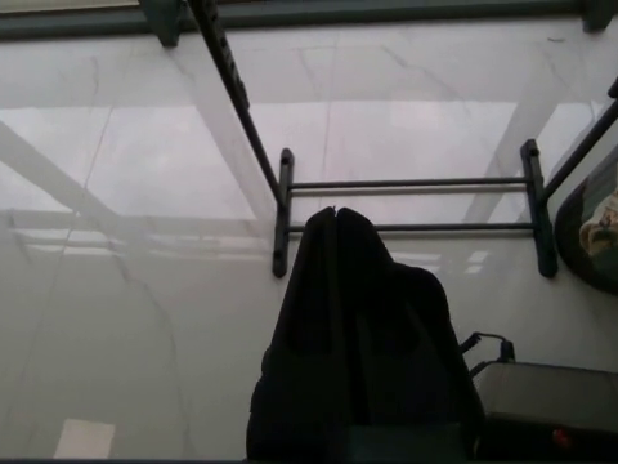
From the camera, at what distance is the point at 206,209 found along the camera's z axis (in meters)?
1.263

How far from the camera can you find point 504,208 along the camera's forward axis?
118.8 centimetres

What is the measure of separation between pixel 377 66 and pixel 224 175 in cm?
63.0

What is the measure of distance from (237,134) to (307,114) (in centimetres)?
23.6

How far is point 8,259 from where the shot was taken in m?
1.241

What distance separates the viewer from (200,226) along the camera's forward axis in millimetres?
1242

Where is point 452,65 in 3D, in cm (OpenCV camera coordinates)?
(46.7, -54.5, 138.5)

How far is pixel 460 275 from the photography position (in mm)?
1130

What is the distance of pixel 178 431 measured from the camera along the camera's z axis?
40.23 inches

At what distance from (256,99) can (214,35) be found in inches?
31.92

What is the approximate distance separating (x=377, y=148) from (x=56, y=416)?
1149 mm

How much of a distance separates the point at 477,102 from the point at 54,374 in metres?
1.448

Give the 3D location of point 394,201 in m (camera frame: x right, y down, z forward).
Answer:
(0.246, -0.087, 1.229)

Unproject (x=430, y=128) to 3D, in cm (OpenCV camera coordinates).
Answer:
(37.4, -32.0, 131.0)

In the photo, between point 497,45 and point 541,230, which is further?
point 497,45

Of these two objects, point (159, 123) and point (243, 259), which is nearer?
point (243, 259)

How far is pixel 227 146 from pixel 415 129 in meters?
0.594

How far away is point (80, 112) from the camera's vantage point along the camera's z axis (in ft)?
4.780

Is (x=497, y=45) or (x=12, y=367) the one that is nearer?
(x=12, y=367)

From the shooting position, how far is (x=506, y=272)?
1.120 m

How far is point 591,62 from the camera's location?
1339mm
